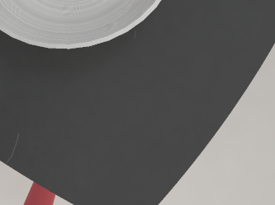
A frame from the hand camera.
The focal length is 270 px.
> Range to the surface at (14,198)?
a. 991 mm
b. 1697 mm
a
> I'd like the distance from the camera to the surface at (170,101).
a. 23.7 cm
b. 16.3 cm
a
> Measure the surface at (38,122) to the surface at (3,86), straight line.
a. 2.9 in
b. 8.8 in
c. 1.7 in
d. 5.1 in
c
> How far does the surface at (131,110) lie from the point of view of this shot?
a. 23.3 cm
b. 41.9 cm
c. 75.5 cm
a
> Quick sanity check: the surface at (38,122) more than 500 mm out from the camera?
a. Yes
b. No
b
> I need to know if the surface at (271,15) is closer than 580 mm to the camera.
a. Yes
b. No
a
